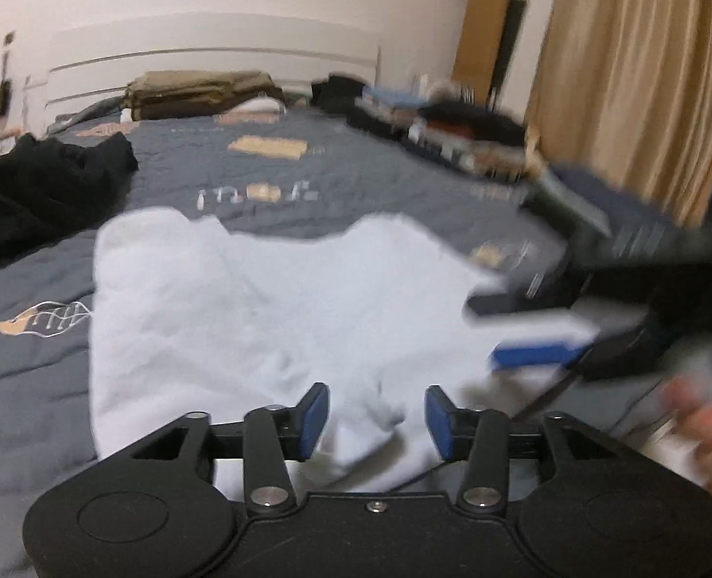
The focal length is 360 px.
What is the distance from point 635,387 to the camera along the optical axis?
0.275m

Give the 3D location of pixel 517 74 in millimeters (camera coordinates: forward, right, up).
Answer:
(1629, 880, 1219)

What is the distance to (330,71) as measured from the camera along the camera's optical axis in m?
1.661

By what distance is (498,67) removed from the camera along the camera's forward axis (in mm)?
1707

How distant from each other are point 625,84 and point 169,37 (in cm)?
202.5

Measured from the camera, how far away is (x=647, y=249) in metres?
0.128

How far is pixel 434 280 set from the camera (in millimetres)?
359

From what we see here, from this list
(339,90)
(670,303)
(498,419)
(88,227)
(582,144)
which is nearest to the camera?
(498,419)

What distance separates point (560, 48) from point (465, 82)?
0.639m

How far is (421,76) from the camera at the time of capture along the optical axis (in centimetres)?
191.4

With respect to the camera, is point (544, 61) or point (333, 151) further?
point (544, 61)

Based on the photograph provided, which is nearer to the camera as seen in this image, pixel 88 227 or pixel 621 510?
pixel 621 510

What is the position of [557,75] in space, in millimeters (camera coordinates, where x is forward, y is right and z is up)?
(1376, 977, 1083)

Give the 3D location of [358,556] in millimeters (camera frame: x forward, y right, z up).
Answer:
(45, 0, -41)

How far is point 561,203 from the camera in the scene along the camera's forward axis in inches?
23.21

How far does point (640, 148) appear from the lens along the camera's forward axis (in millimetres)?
1075

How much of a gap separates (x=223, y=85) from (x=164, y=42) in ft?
1.544

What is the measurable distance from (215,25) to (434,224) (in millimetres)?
1584

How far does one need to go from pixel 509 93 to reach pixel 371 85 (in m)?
0.783

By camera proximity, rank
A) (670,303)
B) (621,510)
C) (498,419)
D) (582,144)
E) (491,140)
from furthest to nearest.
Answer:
(582,144) → (491,140) → (670,303) → (498,419) → (621,510)

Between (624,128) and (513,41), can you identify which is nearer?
(624,128)

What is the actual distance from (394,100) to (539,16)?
122.3 centimetres

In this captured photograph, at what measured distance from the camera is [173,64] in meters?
1.299
